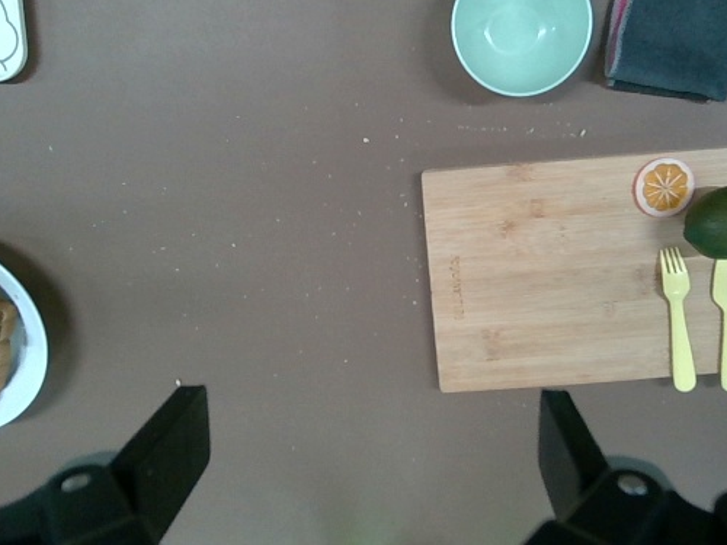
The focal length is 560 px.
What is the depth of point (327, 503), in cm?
64.2
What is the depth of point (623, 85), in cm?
53.4
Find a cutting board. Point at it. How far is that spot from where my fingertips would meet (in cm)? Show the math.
Where the fingertips would meet: pixel (379, 403), depth ≈ 16.4 cm
Cutting board: pixel (544, 247), depth ≈ 55.5 cm
Forward = object depth − fingertip depth = 55.5 − 16.4 = 39.1 cm
Right of the fingertips ≈ 13.7 cm
Down from the fingertips ≈ -1.1 cm
Straight-line distance = √(forward² + right² + down²) = √(39.1² + 13.7² + (-1.1)²) = 41.4 cm
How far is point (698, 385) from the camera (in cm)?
59.5
